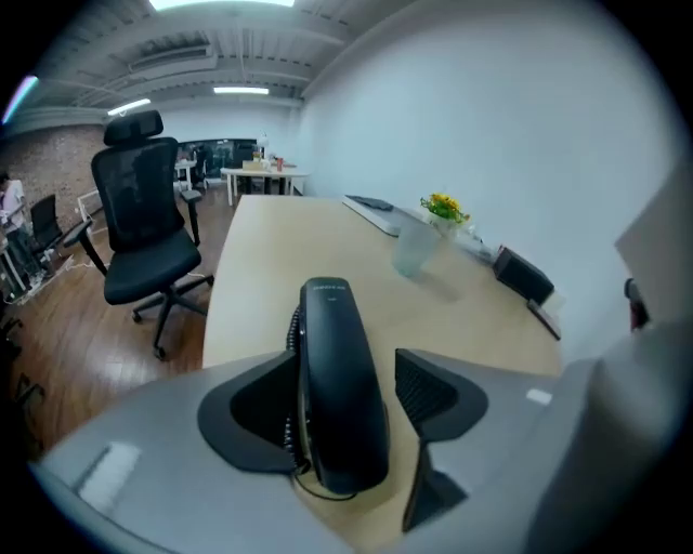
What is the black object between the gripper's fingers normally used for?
It is used for talking and listening on phone calls.
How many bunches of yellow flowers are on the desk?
Just one.
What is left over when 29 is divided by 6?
The remainder is 5, because 6 times 4 is 24.
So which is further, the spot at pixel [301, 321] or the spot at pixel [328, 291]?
the spot at pixel [328, 291]
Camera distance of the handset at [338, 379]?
9.5 cm
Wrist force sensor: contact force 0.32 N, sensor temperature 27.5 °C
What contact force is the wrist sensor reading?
0.32 N.
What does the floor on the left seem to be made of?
It seems to be made of wood or wood-look boards.
